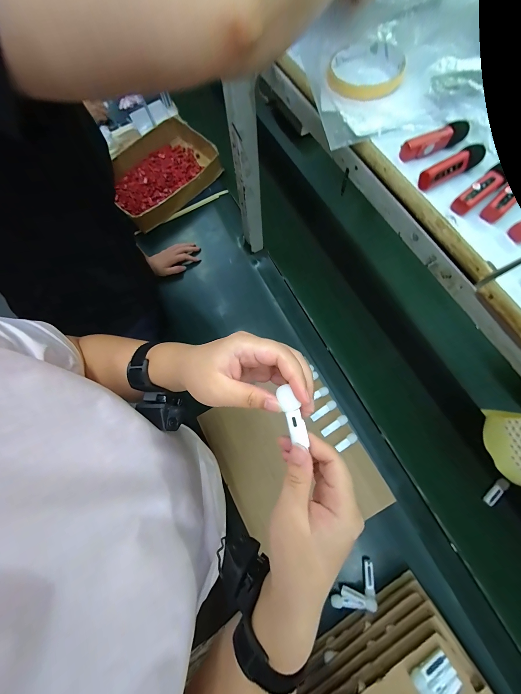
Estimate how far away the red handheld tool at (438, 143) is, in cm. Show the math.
Edges: (398, 156), (469, 127)
Real size across the view: about 7.3 cm
Size in the image = sqrt((469 - 398)^2 + (156 - 127)^2) = 77 px
Focal length: about 250 px
Depth = focal length * real size / size in the image = 250 * 7.3 / 77 = 23.7 cm
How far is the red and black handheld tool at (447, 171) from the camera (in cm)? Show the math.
Edges: (417, 186), (485, 148)
Real size across the view: about 7.0 cm
Size in the image = sqrt((485 - 417)^2 + (186 - 148)^2) = 78 px
Depth = focal length * real size / size in the image = 250 * 7.0 / 78 = 22.4 cm
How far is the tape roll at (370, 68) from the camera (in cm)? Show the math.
Edges: (326, 71), (404, 71)
Real size across the view: about 8.7 cm
Size in the image = 404 - 326 = 78 px
Depth = focal length * real size / size in the image = 250 * 8.7 / 78 = 27.9 cm
